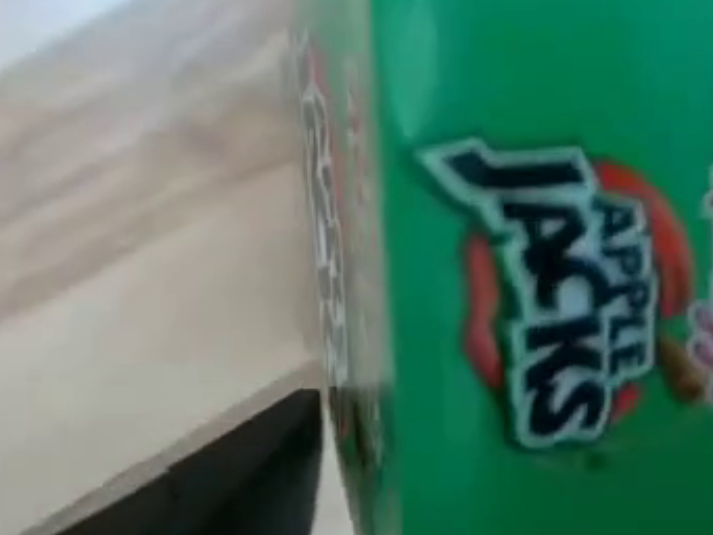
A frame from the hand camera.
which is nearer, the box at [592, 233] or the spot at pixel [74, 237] The closer one is the box at [592, 233].
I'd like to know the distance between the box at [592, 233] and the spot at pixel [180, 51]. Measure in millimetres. Around 129 millimetres, point to point.
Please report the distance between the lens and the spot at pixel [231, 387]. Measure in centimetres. The spot at pixel [231, 387] sits about 17.1 centimetres away.
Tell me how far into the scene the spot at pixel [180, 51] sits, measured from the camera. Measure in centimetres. Roughly 15.7 centimetres from the viewpoint.
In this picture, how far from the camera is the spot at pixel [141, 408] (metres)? 0.168 metres or so.
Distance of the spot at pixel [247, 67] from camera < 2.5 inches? no
